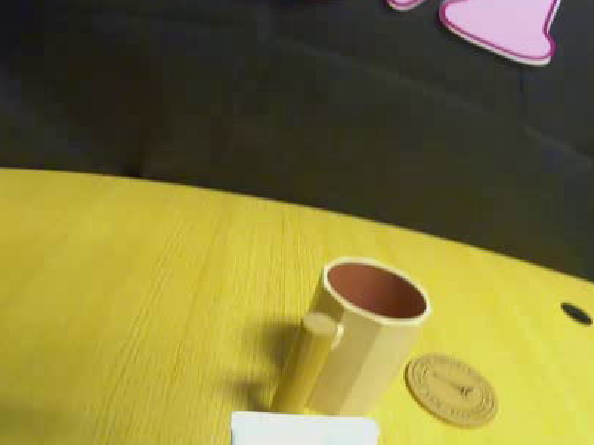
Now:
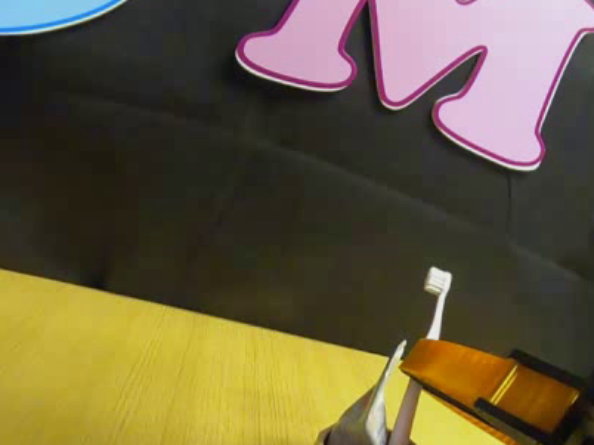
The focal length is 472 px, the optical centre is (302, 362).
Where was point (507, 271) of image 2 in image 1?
[526, 152]
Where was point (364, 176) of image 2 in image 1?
[377, 67]
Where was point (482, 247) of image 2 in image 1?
[500, 131]
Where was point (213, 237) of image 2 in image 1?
[238, 126]
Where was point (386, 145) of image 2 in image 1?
[397, 40]
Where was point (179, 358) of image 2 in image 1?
[211, 235]
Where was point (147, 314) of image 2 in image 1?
[180, 200]
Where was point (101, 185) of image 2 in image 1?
[129, 88]
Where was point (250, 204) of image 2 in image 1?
[271, 95]
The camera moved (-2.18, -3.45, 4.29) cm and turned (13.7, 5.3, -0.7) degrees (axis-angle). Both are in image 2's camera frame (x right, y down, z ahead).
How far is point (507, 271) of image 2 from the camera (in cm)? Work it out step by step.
Match in image 1: (526, 152)
Lens distortion: too large to triangulate
Depth by eye ≈ 55.7 cm
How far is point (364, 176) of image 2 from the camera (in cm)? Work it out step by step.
Match in image 1: (377, 67)
Lens distortion: too large to triangulate
Depth by eye ≈ 46.5 cm
